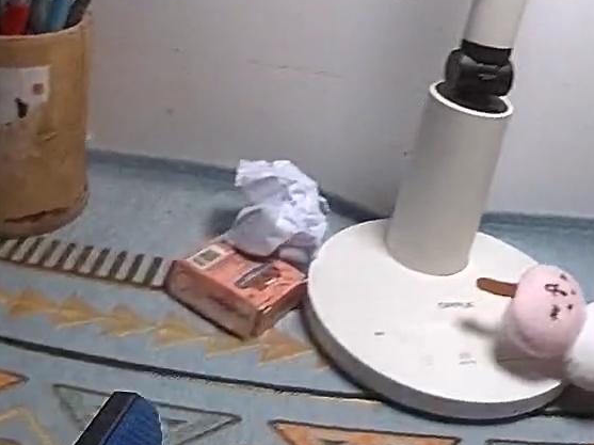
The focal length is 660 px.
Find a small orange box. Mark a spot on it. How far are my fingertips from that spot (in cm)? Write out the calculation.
Where the fingertips would meet: at (383, 393), depth ≈ 13.1 cm
Small orange box: at (236, 295), depth ≈ 31.5 cm
Forward = object depth − fingertip depth = 31.5 − 13.1 = 18.4 cm
Right of the fingertips ≈ -7.2 cm
Down from the fingertips ≈ 0.1 cm
Straight-line distance = √(forward² + right² + down²) = √(18.4² + (-7.2)² + 0.1²) = 19.8 cm
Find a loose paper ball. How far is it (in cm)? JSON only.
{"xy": [278, 204], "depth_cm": 34.0}
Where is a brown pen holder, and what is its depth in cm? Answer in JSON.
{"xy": [12, 129], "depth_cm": 30.5}
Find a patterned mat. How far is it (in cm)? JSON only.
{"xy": [70, 385], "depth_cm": 26.4}
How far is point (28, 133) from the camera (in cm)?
31.2
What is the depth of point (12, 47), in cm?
28.4
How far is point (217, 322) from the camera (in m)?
0.320
